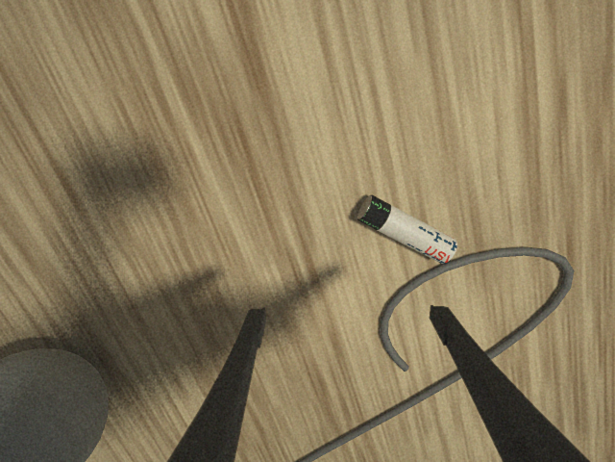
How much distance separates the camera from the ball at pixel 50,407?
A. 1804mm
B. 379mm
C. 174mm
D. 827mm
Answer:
C. 174mm
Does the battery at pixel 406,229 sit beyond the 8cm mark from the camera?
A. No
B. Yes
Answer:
B. Yes
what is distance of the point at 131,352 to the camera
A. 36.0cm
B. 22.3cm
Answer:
B. 22.3cm
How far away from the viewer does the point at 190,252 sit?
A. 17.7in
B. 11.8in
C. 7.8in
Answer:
C. 7.8in
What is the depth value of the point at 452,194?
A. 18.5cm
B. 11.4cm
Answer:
A. 18.5cm
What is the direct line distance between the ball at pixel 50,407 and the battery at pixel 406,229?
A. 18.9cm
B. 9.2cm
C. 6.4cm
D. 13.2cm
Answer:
A. 18.9cm
